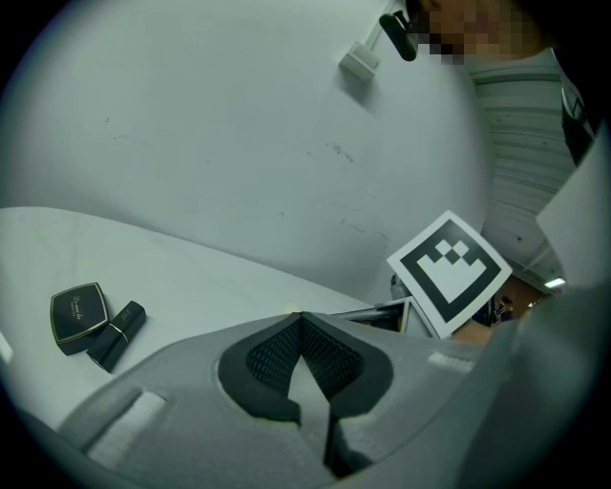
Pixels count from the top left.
How far is the spot at pixel column 264, row 307 from me, looking through this camera?
a. 21.8 cm b. 9.9 cm c. 104.2 cm d. 47.6 cm
=> a
Say the depth of the spot at pixel column 233, row 266.
a. 27.6 cm b. 49.8 cm
=> a
How far from the camera would you say the spot at pixel column 317, row 351 is?
a. 13.4 cm b. 5.1 cm c. 8.2 cm d. 21.7 cm
=> c
What's the spatial distance between the spot at pixel column 225, row 191 and the spot at pixel column 360, row 181?
a. 53.5 cm b. 19.6 cm c. 32.4 cm
=> c
How far does the camera sit from the spot at pixel column 225, row 191?
a. 15.8 cm b. 26.8 cm
=> b
Checking: how far is the spot at pixel column 355, row 355 from my camera right now?
a. 3.5 cm b. 5.4 cm
=> b
